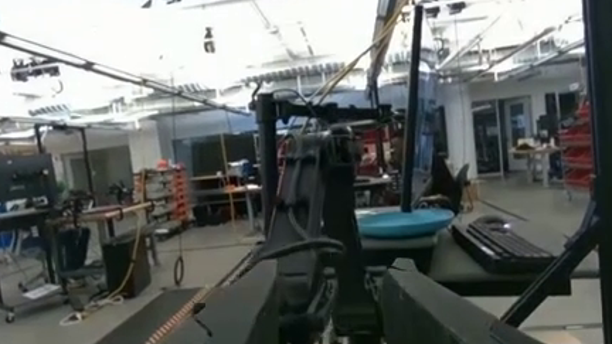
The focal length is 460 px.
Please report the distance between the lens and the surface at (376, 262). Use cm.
~111 centimetres
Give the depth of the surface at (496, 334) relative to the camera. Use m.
~0.07 metres
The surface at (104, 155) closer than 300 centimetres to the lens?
no
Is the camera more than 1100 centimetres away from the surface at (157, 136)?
no
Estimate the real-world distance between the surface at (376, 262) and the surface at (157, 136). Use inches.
~204 inches
